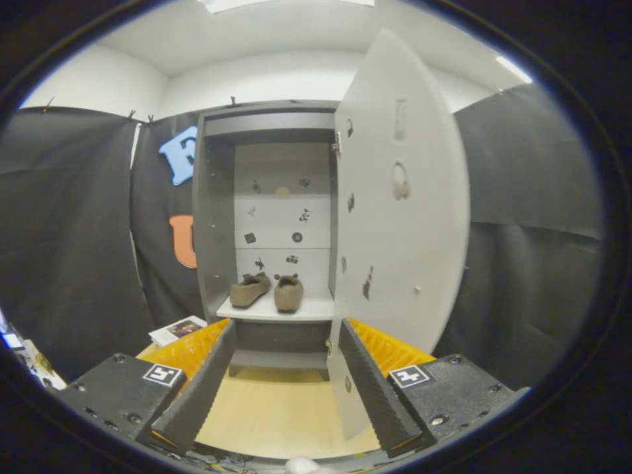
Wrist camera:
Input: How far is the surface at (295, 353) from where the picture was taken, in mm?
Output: The depth is 559 mm.
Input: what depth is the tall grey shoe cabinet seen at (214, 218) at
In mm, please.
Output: The depth is 541 mm.
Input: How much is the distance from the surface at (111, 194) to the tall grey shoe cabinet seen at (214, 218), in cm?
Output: Straight line: 77.2 cm.
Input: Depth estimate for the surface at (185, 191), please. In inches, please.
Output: It's 33.9 in away.
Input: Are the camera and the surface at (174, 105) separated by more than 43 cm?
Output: yes
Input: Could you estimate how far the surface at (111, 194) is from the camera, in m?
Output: Depth: 0.691 m.
